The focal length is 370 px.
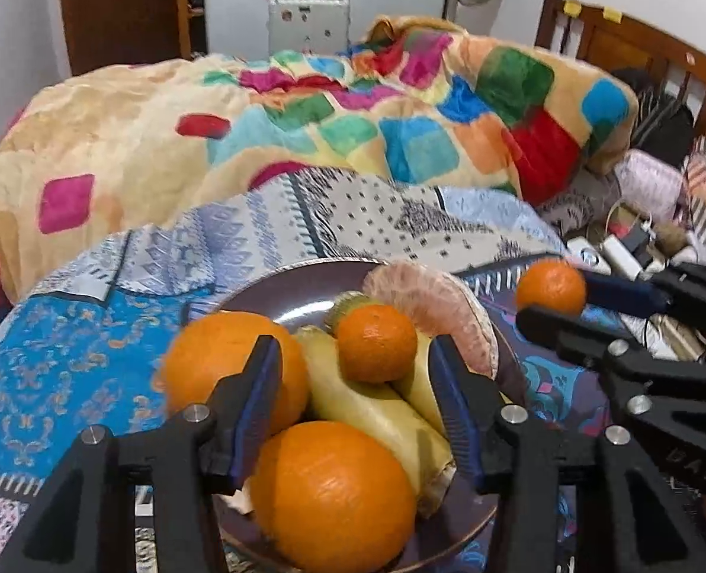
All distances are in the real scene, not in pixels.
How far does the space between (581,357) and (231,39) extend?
199.2 centimetres

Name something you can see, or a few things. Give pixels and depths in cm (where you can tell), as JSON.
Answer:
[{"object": "bananas", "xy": [374, 402], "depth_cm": 16.1}, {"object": "peeled segment", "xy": [433, 311], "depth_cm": 20.8}, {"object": "small orange ball", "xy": [550, 286], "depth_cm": 13.8}, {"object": "patterned cloth", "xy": [58, 344], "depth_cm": 20.0}, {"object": "mandarin", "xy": [376, 343], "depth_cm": 15.5}, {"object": "colourful blanket", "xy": [297, 131]}]

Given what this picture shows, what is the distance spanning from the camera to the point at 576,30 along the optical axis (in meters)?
0.999

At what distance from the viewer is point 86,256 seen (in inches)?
12.76

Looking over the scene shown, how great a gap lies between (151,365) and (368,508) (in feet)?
0.552

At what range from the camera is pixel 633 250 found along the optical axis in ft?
1.744

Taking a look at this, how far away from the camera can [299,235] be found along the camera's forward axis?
13.74 inches

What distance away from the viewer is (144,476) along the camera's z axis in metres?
0.065

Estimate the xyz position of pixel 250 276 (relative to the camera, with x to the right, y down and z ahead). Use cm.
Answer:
(-10.1, -0.9, 35.1)

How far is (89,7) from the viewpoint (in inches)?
52.17

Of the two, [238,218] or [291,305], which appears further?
[238,218]

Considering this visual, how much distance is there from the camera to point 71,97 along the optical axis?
0.440 m

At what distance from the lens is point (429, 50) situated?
69.2 cm

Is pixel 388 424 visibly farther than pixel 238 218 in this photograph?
No

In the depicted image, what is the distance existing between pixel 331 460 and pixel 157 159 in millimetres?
441

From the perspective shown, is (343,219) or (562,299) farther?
(343,219)

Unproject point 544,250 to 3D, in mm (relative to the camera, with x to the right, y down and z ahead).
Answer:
(172, -30, 294)

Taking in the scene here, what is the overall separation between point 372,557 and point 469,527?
0.060 m
